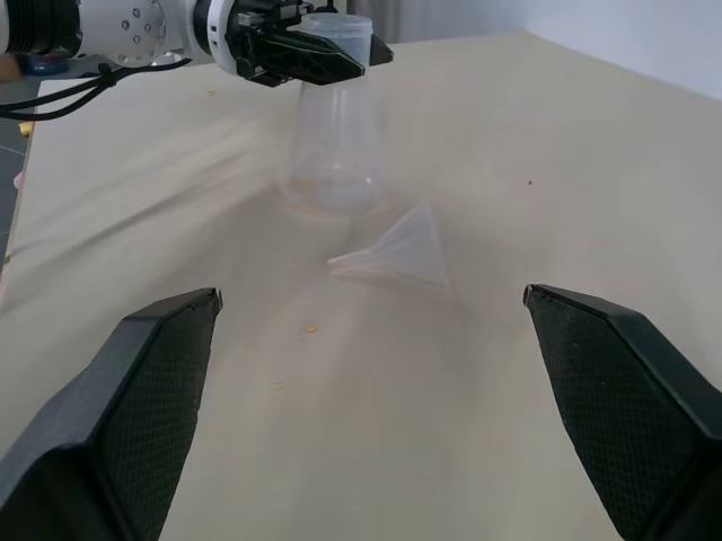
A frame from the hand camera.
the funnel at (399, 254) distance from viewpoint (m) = 0.30
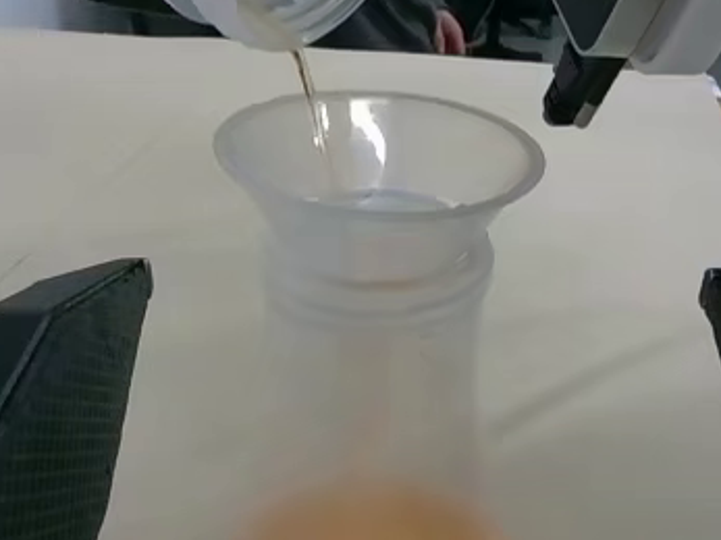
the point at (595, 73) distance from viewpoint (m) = 0.18
